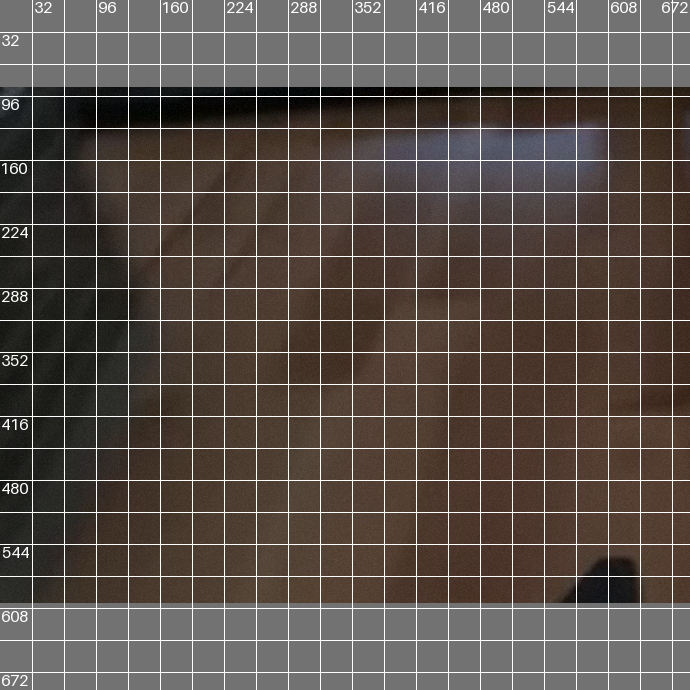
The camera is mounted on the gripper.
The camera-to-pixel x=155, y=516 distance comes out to thirty-five centimetres.
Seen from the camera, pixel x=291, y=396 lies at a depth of thirty-nine centimetres.
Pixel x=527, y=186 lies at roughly forty-nine centimetres from the camera.
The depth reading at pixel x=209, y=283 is forty-nine centimetres.
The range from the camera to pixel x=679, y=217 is forty-three centimetres.
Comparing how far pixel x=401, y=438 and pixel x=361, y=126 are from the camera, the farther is pixel x=361, y=126.
